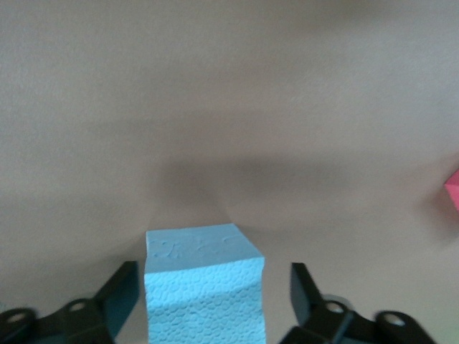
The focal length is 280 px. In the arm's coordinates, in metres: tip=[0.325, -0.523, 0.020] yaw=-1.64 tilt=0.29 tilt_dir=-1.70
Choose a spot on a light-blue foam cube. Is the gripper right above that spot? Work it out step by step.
Light-blue foam cube: at (205, 287)
Where the gripper would land: (214, 280)
Offset right in the image ≈ -0.012 m
Offset up in the image ≈ 0.014 m (as if seen from straight overhead; perspective puts the point's pixel below the landing spot)
Image right, in the arm's axes = (cos(yaw), sin(yaw)) = (cos(-1.64), sin(-1.64)) = (-0.069, -0.998)
Image up, in the arm's axes = (-sin(yaw), cos(yaw)) = (0.998, -0.069)
Move = offset right × image right + offset up × image up = -0.012 × (-0.069, -0.998) + 0.014 × (0.998, -0.069) = (0.015, 0.011) m
New position = tip + move = (0.325, -0.523) + (0.015, 0.011) = (0.340, -0.512) m
Length of the move = √(0.015² + 0.011²) = 0.019 m
Lined up (within 0.02 m)? 0.019 < 0.02, so yes
